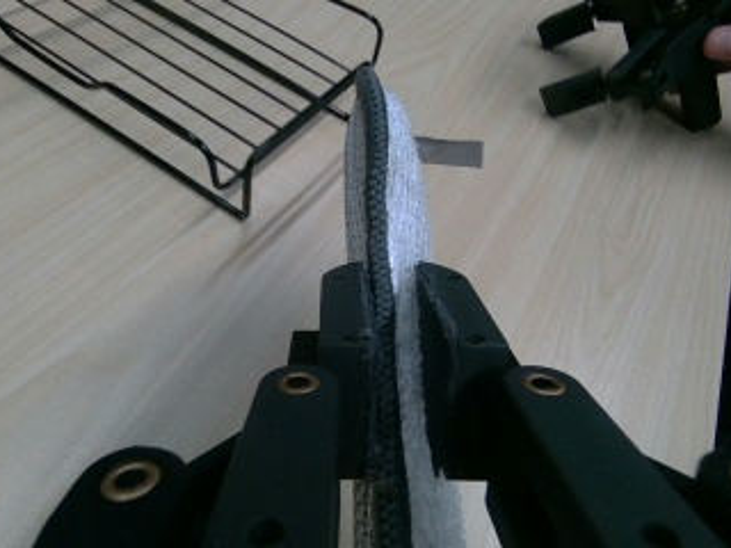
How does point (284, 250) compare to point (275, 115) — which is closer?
point (284, 250)

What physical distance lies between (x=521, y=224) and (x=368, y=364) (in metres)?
0.238

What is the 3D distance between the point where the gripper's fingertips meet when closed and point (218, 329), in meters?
0.122

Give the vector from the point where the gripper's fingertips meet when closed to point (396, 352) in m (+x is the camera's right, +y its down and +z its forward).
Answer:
(0.000, 0.007, -0.023)

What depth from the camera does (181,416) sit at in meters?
0.189

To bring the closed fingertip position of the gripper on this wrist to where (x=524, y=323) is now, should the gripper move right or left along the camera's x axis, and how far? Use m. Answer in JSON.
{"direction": "right", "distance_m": 0.075}

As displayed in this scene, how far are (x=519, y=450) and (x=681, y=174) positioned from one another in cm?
37.6

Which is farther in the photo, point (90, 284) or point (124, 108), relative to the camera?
point (124, 108)

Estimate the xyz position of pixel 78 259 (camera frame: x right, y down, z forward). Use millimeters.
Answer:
(-127, -7, 214)

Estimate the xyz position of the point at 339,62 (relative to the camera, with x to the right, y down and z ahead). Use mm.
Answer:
(-19, -148, 346)

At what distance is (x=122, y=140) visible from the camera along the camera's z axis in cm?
25.7

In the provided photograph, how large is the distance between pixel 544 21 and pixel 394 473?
43.1cm

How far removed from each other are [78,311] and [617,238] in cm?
29.6

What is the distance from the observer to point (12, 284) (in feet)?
0.659

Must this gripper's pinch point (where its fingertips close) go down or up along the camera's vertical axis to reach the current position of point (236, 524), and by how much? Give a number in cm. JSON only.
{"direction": "down", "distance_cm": 1.7}

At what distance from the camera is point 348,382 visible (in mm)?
78

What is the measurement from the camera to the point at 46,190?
0.755 feet

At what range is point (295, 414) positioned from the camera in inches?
2.53

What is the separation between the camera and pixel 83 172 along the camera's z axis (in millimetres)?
241

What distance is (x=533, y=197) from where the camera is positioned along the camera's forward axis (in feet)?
1.022

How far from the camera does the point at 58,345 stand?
0.192 metres

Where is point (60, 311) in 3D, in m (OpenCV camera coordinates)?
(-0.126, 0.016, 0.200)

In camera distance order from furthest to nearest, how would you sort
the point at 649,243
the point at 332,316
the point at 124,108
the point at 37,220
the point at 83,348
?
the point at 649,243, the point at 124,108, the point at 37,220, the point at 83,348, the point at 332,316

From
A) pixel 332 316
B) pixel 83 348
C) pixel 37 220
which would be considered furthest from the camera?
pixel 37 220

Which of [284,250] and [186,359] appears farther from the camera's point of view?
[284,250]

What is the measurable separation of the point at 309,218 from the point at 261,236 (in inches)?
1.12

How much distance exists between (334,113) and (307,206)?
8.1 centimetres
